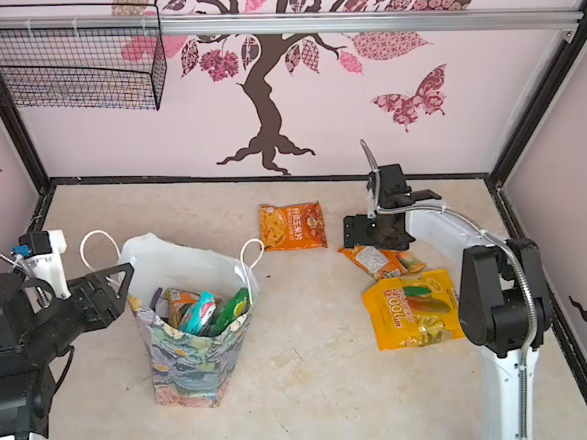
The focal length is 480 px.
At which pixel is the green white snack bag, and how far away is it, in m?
(238, 304), 0.772 m
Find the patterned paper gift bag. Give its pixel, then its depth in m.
(193, 309), 0.738 m
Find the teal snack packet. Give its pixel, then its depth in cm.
(203, 317), 73.9 cm
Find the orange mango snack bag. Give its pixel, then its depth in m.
(179, 301), 0.905 m
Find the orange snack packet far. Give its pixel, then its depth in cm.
(299, 226), 110.8 cm
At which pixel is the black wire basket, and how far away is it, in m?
(35, 71), 1.227 m
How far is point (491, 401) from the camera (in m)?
0.644
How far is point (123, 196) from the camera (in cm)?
120.6
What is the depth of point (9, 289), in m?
0.509
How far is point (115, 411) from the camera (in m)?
0.867
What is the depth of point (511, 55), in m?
1.052
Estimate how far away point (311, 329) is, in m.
0.973
